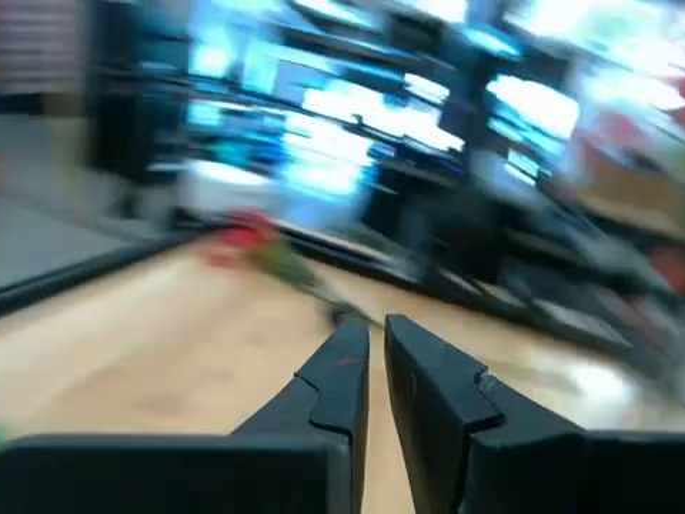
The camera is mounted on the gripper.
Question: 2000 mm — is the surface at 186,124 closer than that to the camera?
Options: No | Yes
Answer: No

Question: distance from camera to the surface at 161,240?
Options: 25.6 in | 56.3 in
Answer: 25.6 in

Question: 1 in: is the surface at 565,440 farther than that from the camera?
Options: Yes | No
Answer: Yes

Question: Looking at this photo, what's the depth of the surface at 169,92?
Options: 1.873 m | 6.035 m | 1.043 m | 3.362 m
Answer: 3.362 m

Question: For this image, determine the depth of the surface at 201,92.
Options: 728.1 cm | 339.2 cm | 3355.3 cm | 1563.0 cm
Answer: 339.2 cm

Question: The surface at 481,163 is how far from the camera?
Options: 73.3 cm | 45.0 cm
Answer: 73.3 cm

